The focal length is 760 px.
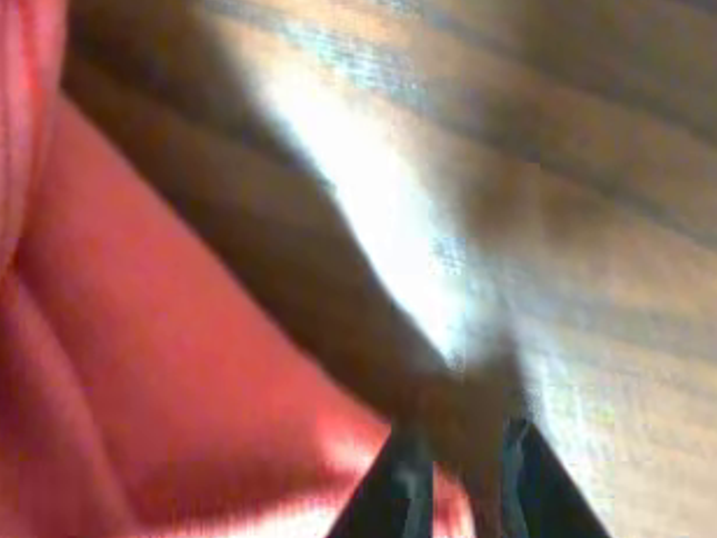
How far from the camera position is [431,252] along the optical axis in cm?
12.7

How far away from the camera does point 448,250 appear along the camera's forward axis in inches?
4.98

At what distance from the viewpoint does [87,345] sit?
128 millimetres

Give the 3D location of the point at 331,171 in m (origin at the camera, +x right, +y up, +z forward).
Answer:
(-0.004, 0.016, 0.126)

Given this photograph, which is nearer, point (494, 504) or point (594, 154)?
point (594, 154)

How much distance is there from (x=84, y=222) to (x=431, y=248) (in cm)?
5.5

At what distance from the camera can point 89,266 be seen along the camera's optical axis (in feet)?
0.41

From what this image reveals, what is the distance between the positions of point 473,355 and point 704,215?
0.149 feet

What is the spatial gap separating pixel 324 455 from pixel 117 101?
6.7 centimetres

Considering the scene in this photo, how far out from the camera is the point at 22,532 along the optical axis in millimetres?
127

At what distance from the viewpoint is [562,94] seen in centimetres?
11.6

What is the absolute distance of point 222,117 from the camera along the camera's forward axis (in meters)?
0.13

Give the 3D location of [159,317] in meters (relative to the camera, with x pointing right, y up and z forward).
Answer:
(-0.031, -0.008, 0.127)

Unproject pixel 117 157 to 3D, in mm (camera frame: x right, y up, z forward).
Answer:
(-38, 18, 126)

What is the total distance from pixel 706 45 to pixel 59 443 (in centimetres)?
11.9

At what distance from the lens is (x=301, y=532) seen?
127mm

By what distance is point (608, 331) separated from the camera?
126 millimetres
